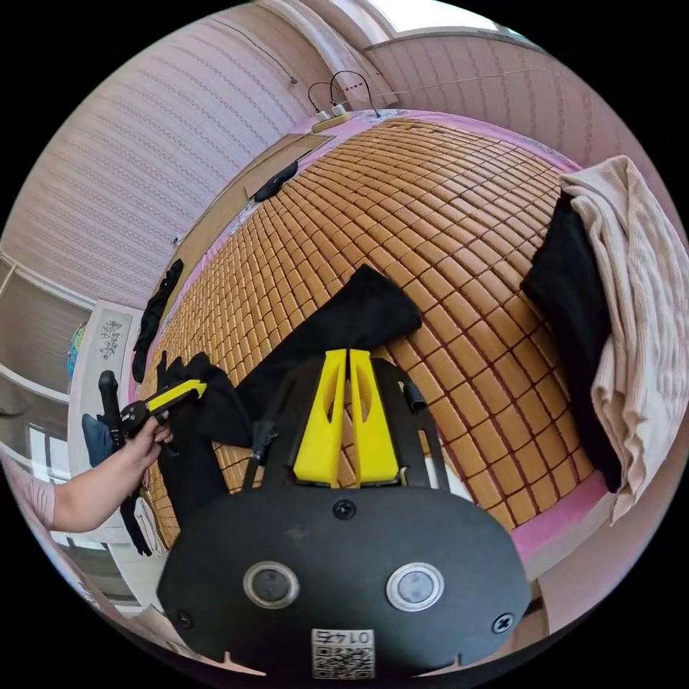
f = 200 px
Q1. Which is nearer to the camera, would you say: point column 328, row 255 or point column 357, row 283?
A1. point column 357, row 283

Q2. Tell me the distance between the camera and point column 474, row 481.
A2. 13.9 centimeters

Q3. Who is nearer to the camera, point column 395, row 215 or point column 377, row 337?
A3. point column 377, row 337

Q4. Is point column 390, row 305 or point column 330, row 299 the nearer one?
A4. point column 390, row 305

